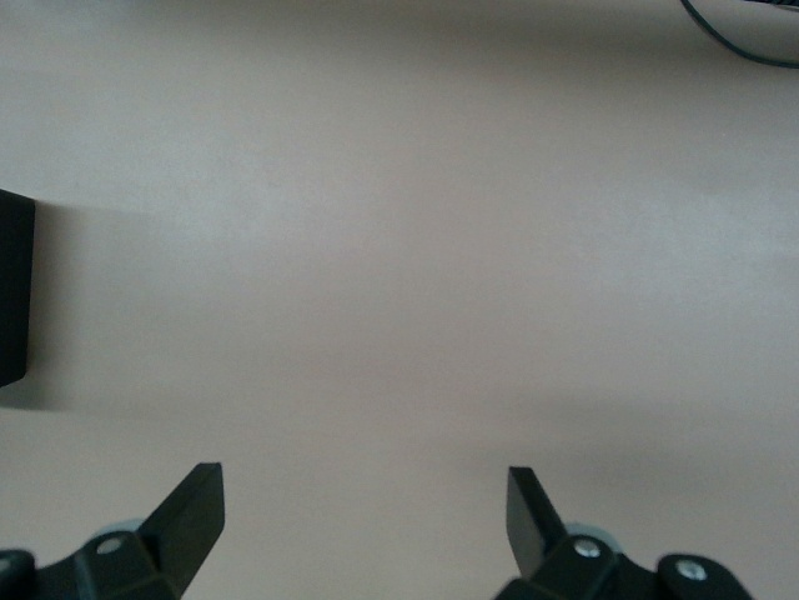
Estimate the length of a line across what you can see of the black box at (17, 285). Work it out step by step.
Actual size ≈ 21.7 cm
Endpoints: (17, 195), (17, 379)
Size in pixels = 379 - 195 = 184 px
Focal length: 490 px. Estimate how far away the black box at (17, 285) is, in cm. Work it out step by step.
Depth = focal length · actual size / size in pixels = 490 · 21.7 / 184 = 57.8 cm
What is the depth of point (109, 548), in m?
0.10
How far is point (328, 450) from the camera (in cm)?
58.9
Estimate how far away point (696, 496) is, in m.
0.59
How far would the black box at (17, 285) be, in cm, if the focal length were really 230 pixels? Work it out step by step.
Depth = focal length · actual size / size in pixels = 230 · 21.7 / 184 = 27.1 cm
